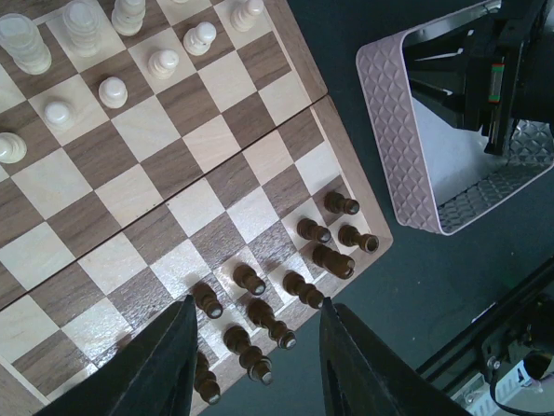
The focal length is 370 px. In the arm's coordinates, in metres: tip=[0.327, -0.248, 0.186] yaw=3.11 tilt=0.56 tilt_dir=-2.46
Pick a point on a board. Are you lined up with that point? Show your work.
Board: at (141, 203)
Where the gripper would land: (159, 226)
Gap right in the image ≈ -0.010 m
Gap up in the image ≈ 0.015 m
Image right, in the arm's axes = (cos(yaw), sin(yaw)) = (cos(3.11), sin(3.11)) = (-1.000, 0.032)
Image up, in the arm's axes = (-sin(yaw), cos(yaw)) = (-0.032, -1.000)
Move = gap right × image right + gap up × image up = -0.010 × (-1.000, 0.032) + 0.015 × (-0.032, -1.000) = (0.010, -0.015) m
Goal = tip + move = (0.327, -0.248) + (0.010, -0.015) = (0.337, -0.263) m
Length of the move = √(0.010² + (-0.015)²) = 0.018 m
Lined up (within 0.02 m)? 0.018 < 0.02, so yes
